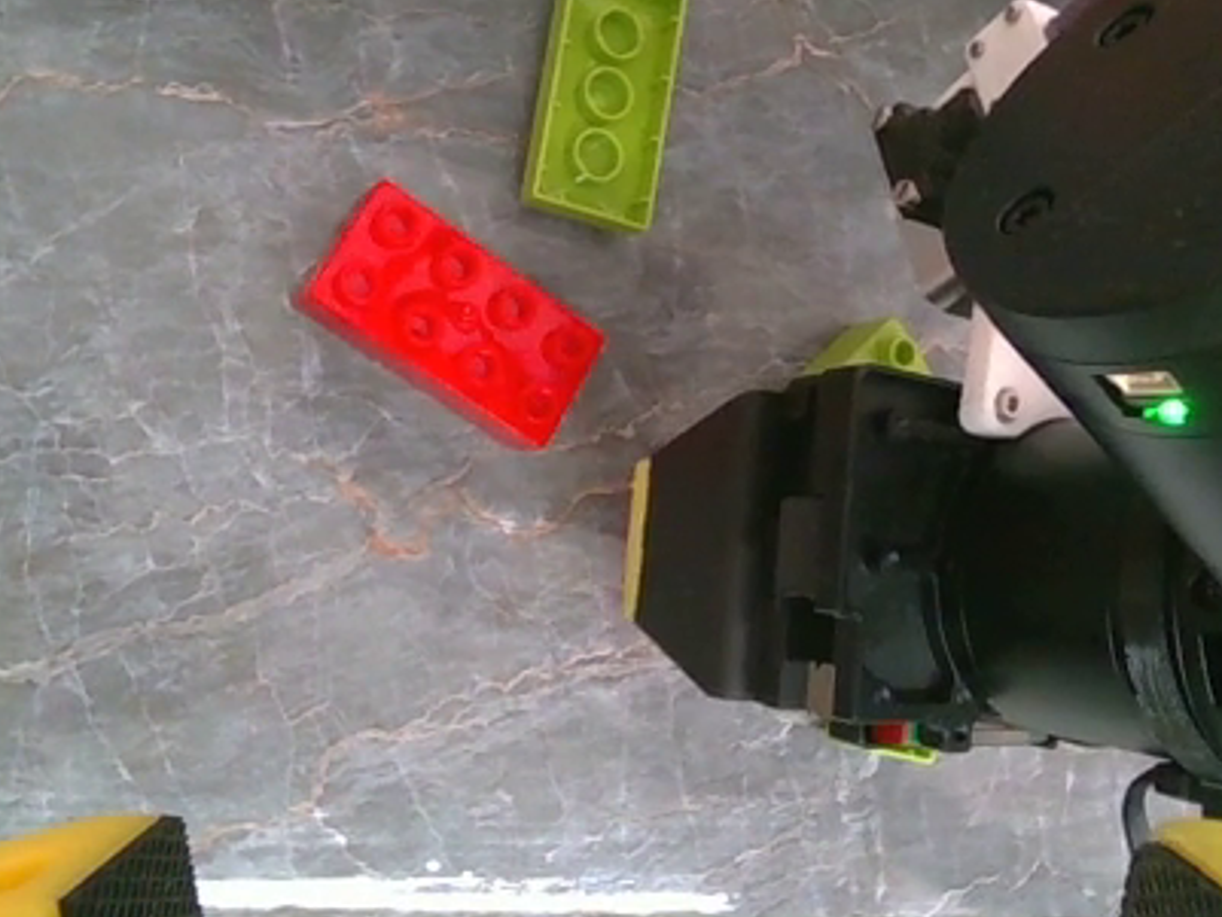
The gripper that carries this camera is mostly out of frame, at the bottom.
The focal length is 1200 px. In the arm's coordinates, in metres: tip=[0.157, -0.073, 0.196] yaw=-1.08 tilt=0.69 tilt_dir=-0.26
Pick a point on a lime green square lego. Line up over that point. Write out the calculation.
Lime green square lego: at (607, 83)
Spot straight below the gripper: (240, 617)
Offset right in the image ≈ 0.088 m
Offset up in the image ≈ 0.128 m
Image right, in the arm's axes = (cos(yaw), sin(yaw)) = (cos(-1.08), sin(-1.08)) = (0.471, -0.882)
Image up, in the arm's axes = (-sin(yaw), cos(yaw)) = (0.882, 0.471)
Move = offset right × image right + offset up × image up = 0.088 × (0.471, -0.882) + 0.128 × (0.882, 0.471) = (0.154, -0.017) m
Goal = tip + move = (0.157, -0.073) + (0.154, -0.017) = (0.311, -0.090) m
Distance to move = √(0.154² + (-0.017)²) = 0.155 m
Lined up before moving (within 0.02 m)? 0.155 ≥ 0.02, so no
